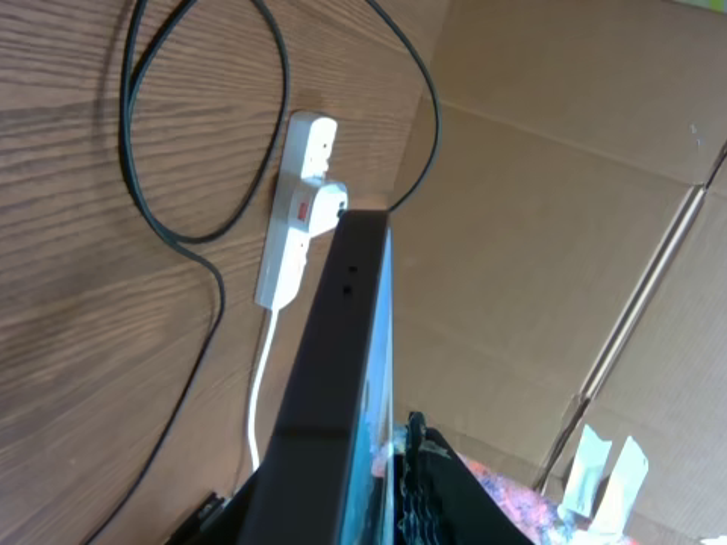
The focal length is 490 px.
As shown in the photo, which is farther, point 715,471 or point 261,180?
point 715,471

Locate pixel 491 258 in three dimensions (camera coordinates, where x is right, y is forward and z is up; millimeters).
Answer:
(217, 832, 24)

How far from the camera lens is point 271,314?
580 mm

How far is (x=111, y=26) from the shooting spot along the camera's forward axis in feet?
0.84

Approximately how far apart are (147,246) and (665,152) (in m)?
0.70

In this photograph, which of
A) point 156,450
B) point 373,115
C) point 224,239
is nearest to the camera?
point 224,239

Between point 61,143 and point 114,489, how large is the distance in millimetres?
309

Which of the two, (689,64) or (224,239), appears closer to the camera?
(224,239)

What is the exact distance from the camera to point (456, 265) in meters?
0.86

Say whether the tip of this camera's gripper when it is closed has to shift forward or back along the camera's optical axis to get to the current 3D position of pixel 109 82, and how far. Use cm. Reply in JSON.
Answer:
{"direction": "forward", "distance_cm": 17.4}

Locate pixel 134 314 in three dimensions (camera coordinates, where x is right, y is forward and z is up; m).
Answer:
(-0.167, 0.360, -0.030)

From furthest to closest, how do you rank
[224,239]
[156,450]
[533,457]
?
[533,457], [156,450], [224,239]

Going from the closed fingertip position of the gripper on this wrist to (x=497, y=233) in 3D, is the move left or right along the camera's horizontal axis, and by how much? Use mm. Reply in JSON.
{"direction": "right", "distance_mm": 223}

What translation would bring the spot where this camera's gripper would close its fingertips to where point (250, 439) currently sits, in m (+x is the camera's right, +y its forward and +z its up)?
(-0.149, 0.556, -0.187)

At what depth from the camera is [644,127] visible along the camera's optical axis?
0.70 m

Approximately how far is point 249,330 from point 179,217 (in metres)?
0.21

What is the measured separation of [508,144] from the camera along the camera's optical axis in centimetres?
77.4

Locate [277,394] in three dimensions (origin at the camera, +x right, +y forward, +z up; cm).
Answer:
(-12.5, 72.1, -17.8)

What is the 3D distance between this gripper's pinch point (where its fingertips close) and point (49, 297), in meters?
0.27

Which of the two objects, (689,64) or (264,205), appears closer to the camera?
(264,205)

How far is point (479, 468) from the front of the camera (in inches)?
37.27

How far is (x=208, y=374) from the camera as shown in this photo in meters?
0.50

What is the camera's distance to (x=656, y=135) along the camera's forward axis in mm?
696

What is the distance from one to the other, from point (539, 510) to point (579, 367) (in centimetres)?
31.0

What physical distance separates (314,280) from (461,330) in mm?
334

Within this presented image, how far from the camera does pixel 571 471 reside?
879mm

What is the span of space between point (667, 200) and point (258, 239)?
23.61 inches
